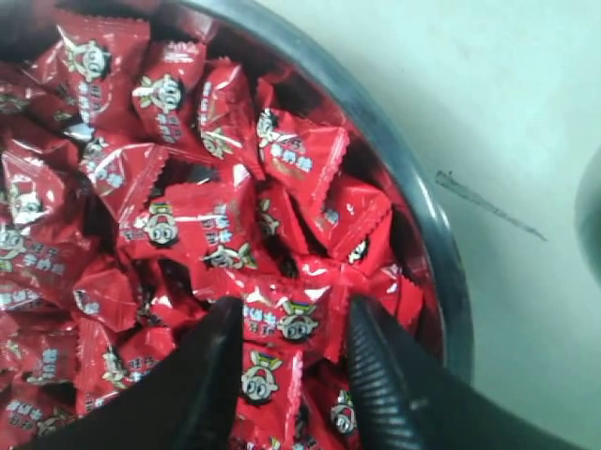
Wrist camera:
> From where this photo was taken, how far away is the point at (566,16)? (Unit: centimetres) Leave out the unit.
14.5
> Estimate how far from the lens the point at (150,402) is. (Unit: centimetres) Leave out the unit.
7.0
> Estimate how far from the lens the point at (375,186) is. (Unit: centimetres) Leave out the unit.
14.6
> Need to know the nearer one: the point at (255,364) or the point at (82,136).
point at (255,364)
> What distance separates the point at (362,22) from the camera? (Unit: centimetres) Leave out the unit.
15.7
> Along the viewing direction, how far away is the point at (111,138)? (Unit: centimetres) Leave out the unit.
16.4
